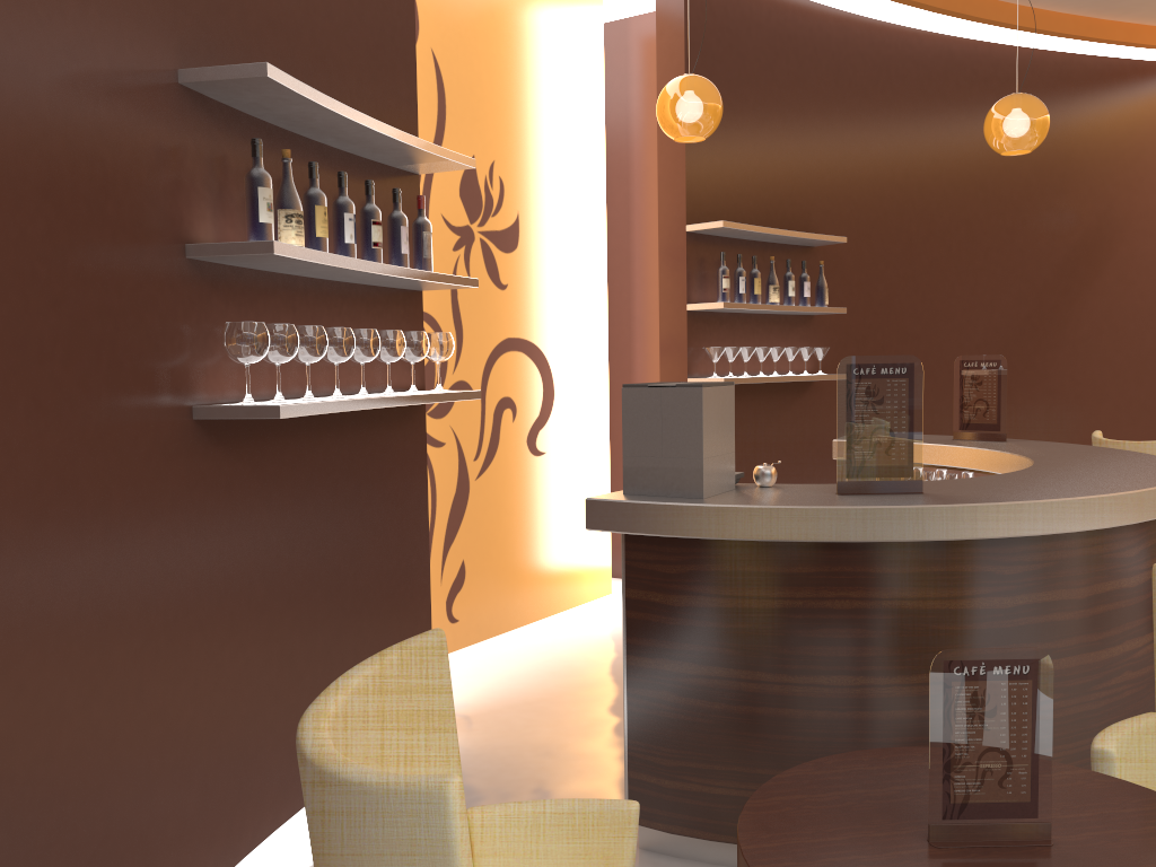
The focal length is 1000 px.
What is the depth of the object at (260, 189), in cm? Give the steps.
Edge pixels: (259, 138), (258, 240)
Physical size ≈ 27.9 cm
Apparent size = sqrt((259 - 258)^2 + (240 - 138)^2) = 102 px
Distance from the camera = focal length * physical size / apparent size = 1000 * 27.9 / 102 = 273.5 cm
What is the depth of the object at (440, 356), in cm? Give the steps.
Edge pixels: (444, 331), (436, 392)
Physical size ≈ 23.1 cm
Apparent size = sqrt((444 - 436)^2 + (392 - 331)^2) = 62 px
Distance from the camera = focal length * physical size / apparent size = 1000 * 23.1 / 62 = 372.6 cm
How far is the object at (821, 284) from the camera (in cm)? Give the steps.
Edge pixels: (821, 261), (821, 306)
Physical size ≈ 29.1 cm
Apparent size = 306 - 261 = 45 px
Distance from the camera = focal length * physical size / apparent size = 1000 * 29.1 / 45 = 646.7 cm
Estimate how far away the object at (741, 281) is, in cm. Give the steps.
Edge pixels: (740, 254), (740, 303)
Physical size ≈ 28.5 cm
Apparent size = 303 - 254 = 49 px
Distance from the camera = focal length * physical size / apparent size = 1000 * 28.5 / 49 = 581.6 cm
